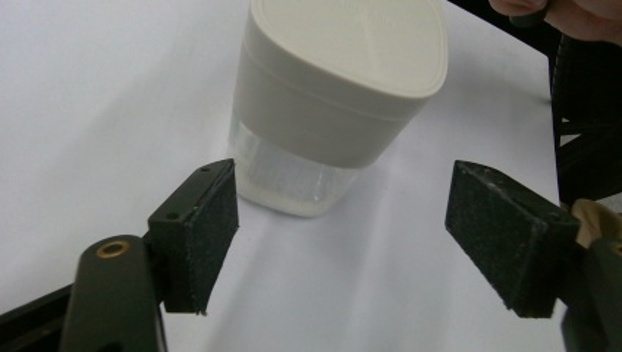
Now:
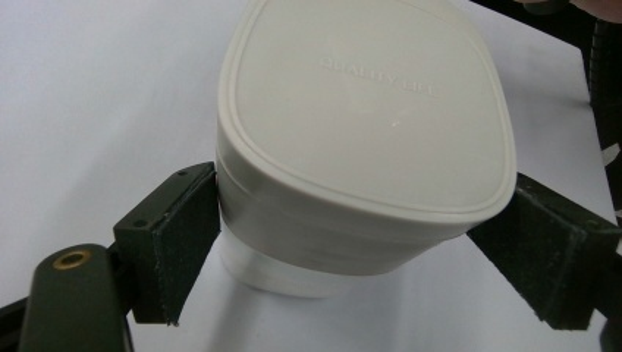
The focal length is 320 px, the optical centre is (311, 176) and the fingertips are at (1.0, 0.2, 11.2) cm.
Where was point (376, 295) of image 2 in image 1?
[357, 217]
